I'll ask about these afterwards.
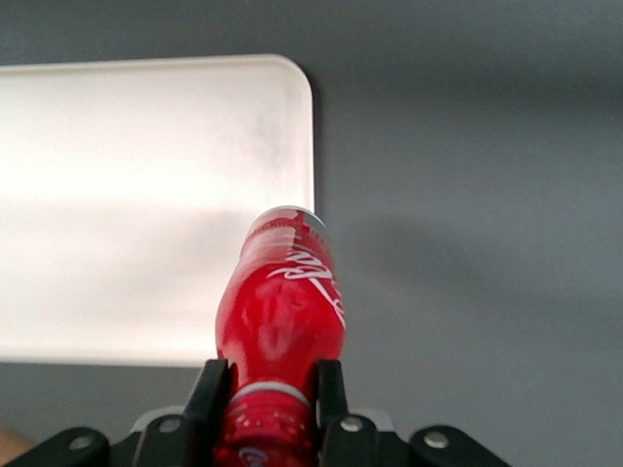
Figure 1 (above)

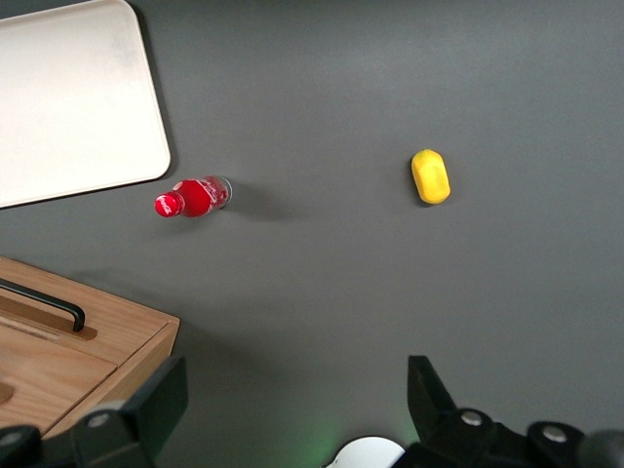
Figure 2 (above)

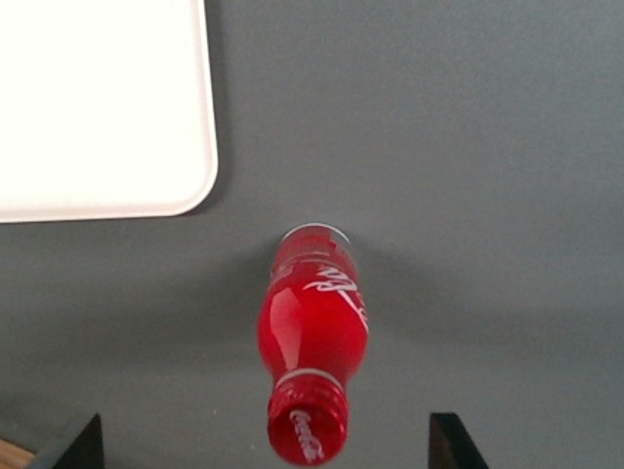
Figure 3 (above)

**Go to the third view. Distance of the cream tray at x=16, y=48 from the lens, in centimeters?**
32.1

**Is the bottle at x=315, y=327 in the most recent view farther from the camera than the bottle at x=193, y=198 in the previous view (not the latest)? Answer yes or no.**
No

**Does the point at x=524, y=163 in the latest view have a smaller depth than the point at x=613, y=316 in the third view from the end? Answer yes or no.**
Yes

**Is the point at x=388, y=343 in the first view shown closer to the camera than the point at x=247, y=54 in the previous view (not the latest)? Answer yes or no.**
Yes

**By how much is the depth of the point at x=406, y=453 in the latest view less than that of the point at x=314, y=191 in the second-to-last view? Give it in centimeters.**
20.1

